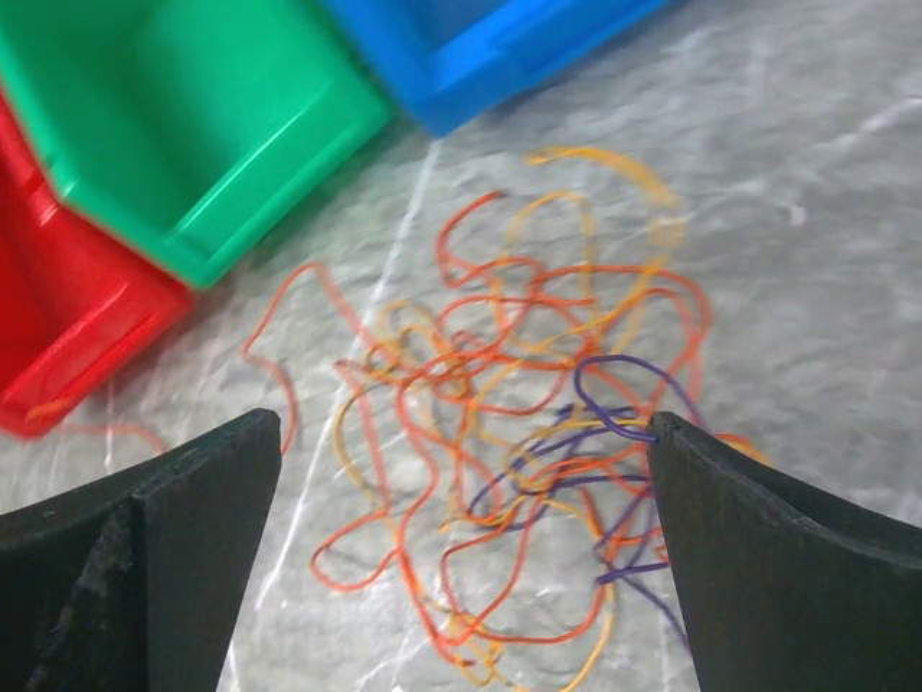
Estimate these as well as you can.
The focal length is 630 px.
**How far does the green bin at [195, 104] sit from the gripper fingertips in millimetres? Answer in a sentence.**
The distance separating the green bin at [195, 104] from the fingertips is 271 mm.

**How far does the blue bin at [457, 54] sit from the gripper fingertips in millimetres? Answer in a sentence.**
The distance separating the blue bin at [457, 54] from the fingertips is 144 mm.

**How far does the red bin at [12, 303] sit from the gripper fingertips in millimetres? Answer in a sentence.**
The distance separating the red bin at [12, 303] from the fingertips is 322 mm.

